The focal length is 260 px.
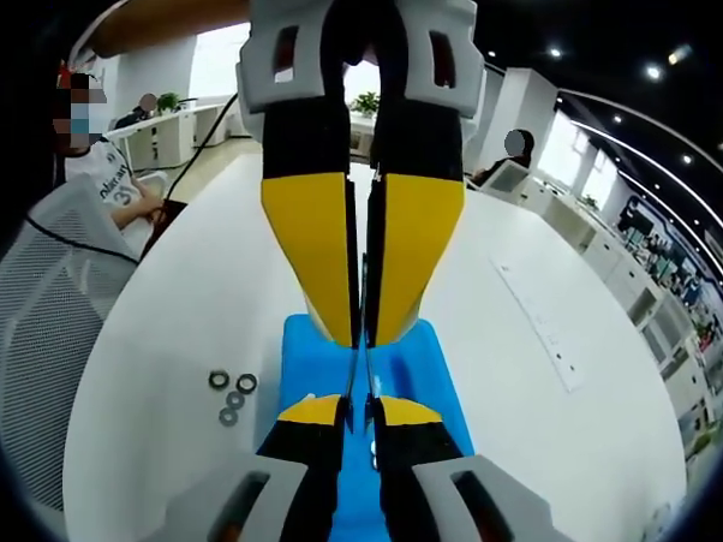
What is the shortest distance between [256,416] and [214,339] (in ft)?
0.285

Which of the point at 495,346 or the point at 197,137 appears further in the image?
the point at 197,137

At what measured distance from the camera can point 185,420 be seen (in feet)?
0.457

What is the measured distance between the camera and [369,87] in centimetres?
294.8

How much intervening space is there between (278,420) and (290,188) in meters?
0.075

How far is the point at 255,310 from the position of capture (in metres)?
0.245

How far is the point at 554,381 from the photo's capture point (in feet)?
0.789

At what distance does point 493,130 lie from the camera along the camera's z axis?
3.569 m

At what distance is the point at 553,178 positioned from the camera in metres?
3.573

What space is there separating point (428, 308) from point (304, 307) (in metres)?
0.148

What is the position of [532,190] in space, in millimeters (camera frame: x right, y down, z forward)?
(2266, -1100, 2705)

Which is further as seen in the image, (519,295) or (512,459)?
(519,295)

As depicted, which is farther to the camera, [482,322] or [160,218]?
[160,218]

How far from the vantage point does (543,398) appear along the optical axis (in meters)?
0.219

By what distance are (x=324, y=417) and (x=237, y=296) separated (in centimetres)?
21.5

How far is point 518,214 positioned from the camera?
2.611ft

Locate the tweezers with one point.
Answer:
[352,376]

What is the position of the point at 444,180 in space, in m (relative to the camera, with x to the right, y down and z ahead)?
(0.021, -0.023, 0.058)
